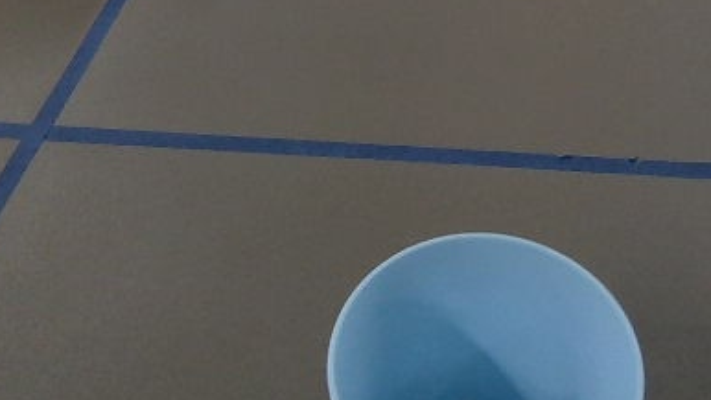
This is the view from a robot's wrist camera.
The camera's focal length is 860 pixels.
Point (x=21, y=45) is 0.0in above the table.
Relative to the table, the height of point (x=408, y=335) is 2.2in.
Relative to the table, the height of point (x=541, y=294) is 2.8in.
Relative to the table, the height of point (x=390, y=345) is 2.2in.
